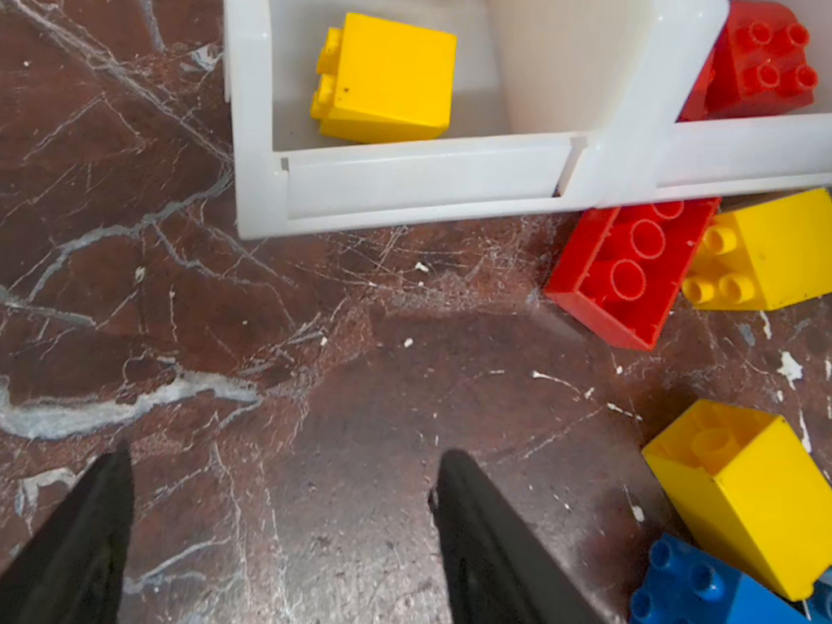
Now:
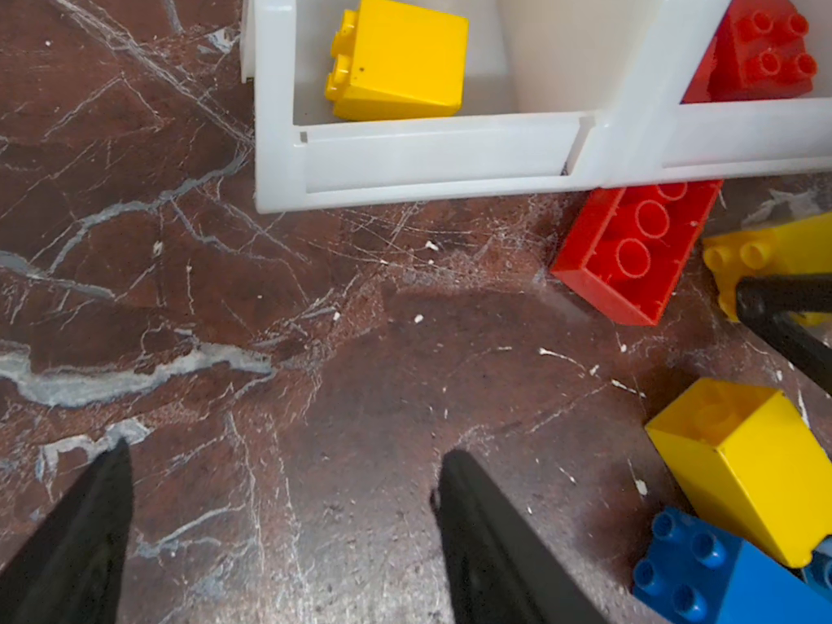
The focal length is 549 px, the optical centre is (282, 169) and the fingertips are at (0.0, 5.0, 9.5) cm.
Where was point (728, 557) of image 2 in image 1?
[726, 590]
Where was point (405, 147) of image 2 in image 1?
[389, 171]
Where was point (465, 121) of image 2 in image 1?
[451, 144]
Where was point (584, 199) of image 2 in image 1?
[578, 218]
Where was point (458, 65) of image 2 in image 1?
[446, 83]
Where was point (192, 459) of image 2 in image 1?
[176, 492]
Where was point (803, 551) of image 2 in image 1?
[804, 584]
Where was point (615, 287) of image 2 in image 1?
[609, 310]
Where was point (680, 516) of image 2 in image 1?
[677, 544]
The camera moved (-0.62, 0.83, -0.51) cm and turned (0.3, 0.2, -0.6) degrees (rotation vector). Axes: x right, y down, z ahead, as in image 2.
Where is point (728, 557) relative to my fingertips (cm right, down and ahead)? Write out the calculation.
Same point in image 1: (726, 590)
Lens distortion: small
With the camera's turn undone = (726, 590) rotated by (-0.3, -0.2, 0.6) degrees = (720, 598)
Parallax in y = 598 - 557 = 41 px
Pixels from centre = 598 - 169 = 429 px
Depth = (focal length * move down - pixels from centre * move ahead) / parallax = (549 * 0.83 - 429 * (-0.51)) / 41 = (455.67 - (-218.79)) / 41 = 674.46 / 41 = 16.5 cm
Right of the camera ≈ 13.5 cm
Down from the camera ≈ 11.0 cm
From the fingertips = (right, down, depth) - fingertips = (13.5, 11.0, 16.5) - (0.0, 5.0, 9.5) = (13.5, 6.0, 7.0) cm
Is that point where the fingertips would close? no
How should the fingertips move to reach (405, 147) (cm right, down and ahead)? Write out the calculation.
Same point in image 1: (389, 171)
Lens distortion: small
With the camera's turn undone = (389, 171) rotated by (-0.3, -0.2, 0.6) degrees = (387, 175)
Parallax in y = 175 - 147 = 28 px
Pixels from centre = 175 - 169 = 6 px
Depth = (focal length * move down - pixels from centre * move ahead) / parallax = (549 * 0.83 - 6 * (-0.51)) / 28 = (455.67 - (-3.06)) / 28 = 458.73 / 28 = 16.4 cm
Right of the camera = (x - centre x) * depth / focal length = (405 - 282) * 16.4 / 549 = 3.7 cm
Down from the camera = (y - centre y) * depth / focal length = (147 - 169) * 16.4 / 549 = -0.7 cm
From the fingertips = (right, down, depth) - fingertips = (3.7, -0.7, 16.4) - (0.0, 5.0, 9.5) = (3.7, -5.7, 6.9) cm
Is that point where the fingertips would close? no
